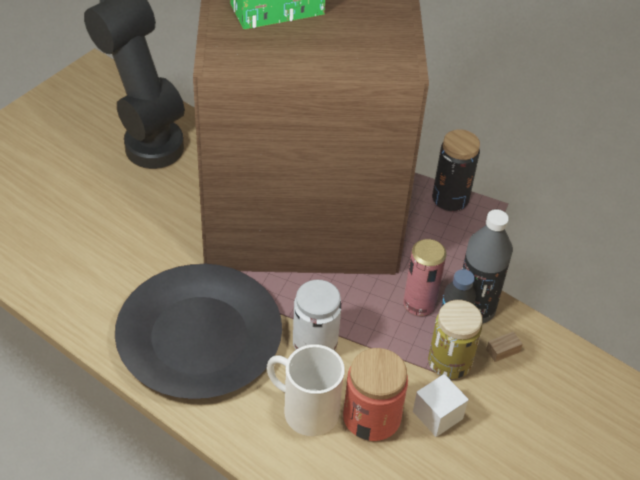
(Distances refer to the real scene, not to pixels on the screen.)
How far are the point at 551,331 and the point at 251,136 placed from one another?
581 mm

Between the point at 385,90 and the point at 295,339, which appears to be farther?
the point at 295,339

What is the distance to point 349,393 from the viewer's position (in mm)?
1503

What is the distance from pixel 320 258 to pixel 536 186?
4.719 feet

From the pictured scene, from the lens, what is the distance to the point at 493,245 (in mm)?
1578

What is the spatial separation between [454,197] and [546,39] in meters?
1.80

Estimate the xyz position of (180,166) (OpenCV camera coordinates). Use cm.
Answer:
(-25.0, -13.2, 190.9)

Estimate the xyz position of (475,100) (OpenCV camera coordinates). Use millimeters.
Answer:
(474, -425, 3248)

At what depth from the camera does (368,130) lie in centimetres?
151.7

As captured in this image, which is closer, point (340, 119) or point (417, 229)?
point (340, 119)

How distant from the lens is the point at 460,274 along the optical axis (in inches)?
62.99

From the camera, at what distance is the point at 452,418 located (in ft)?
5.11

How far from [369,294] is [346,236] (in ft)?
0.36

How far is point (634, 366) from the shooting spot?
2624 mm

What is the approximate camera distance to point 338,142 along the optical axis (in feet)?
5.03

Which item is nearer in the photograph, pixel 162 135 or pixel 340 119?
pixel 340 119

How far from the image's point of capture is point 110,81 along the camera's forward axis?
80.74 inches
